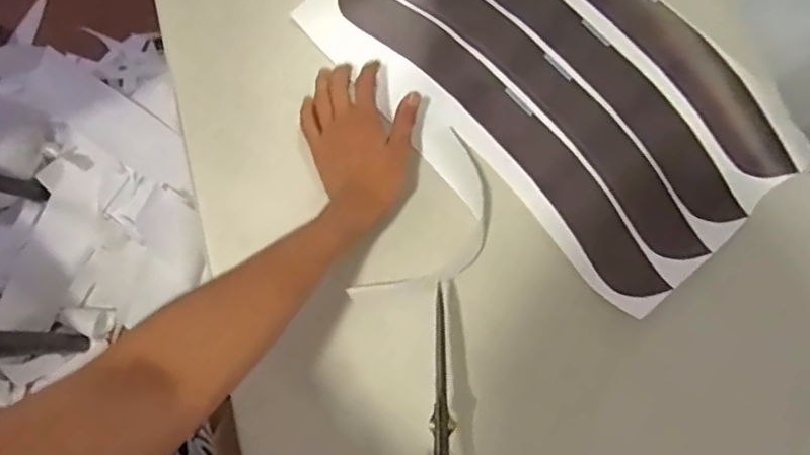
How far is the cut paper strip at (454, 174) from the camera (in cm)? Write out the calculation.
Edges: (445, 128), (354, 297)
Actual size ≈ 18.4 cm
Size in the image = √((445 − 354)² + (297 − 128)²) = 192 px
Focal length ≈ 590 px
Distance = focal length × actual size ÷ size in the image = 590 × 18.4 ÷ 192 = 56.5 cm
